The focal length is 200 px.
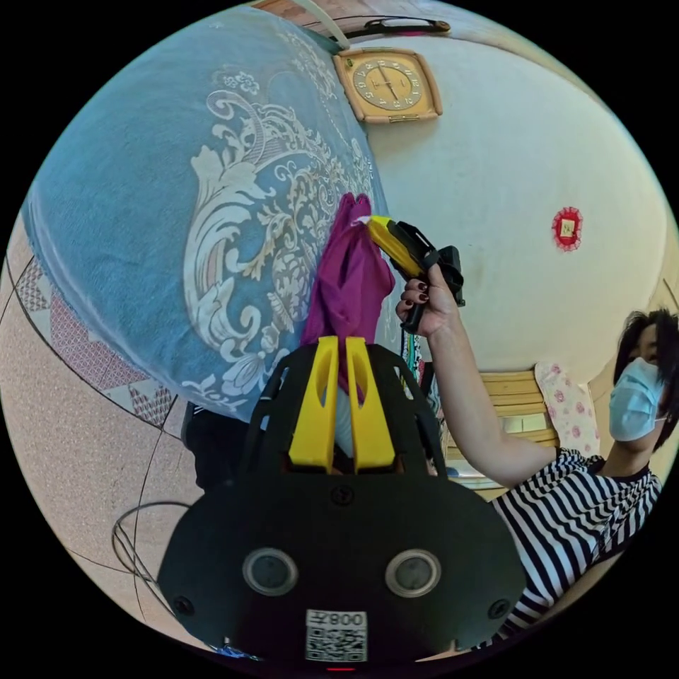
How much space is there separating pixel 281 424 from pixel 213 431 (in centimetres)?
44.6

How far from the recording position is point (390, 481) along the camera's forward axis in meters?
0.049

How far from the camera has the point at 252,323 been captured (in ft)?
0.480

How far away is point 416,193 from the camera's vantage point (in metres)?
0.818

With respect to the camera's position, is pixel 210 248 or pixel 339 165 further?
pixel 339 165

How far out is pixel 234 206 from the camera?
118mm

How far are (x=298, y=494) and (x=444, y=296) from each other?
288 millimetres

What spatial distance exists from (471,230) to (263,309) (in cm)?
125.2

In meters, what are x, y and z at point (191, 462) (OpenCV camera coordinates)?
(-0.551, 0.437, 0.512)

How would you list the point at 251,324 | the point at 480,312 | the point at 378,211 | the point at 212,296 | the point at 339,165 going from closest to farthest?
the point at 212,296 < the point at 251,324 < the point at 339,165 < the point at 378,211 < the point at 480,312

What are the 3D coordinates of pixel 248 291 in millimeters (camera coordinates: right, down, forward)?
(-73, -40, 140)

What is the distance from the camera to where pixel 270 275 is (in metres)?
0.165

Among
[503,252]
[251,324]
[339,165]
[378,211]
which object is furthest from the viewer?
[503,252]

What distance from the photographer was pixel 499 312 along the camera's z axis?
1264mm

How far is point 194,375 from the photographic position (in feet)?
0.405

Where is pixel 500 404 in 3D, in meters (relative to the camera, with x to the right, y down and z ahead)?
(1.594, 0.627, 1.561)

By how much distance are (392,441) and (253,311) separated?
0.439 ft

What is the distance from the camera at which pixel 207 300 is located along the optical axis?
11.0 centimetres

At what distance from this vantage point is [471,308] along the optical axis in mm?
1325

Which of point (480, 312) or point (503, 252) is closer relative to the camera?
point (503, 252)

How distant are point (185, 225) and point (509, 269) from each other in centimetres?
155.3

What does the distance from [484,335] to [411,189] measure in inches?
53.17
